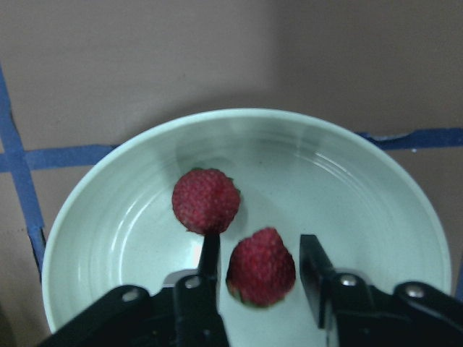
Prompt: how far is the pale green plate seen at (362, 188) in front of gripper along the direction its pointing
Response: around 0.6 cm

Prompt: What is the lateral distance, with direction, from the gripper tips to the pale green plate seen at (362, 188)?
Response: right 4.7 cm

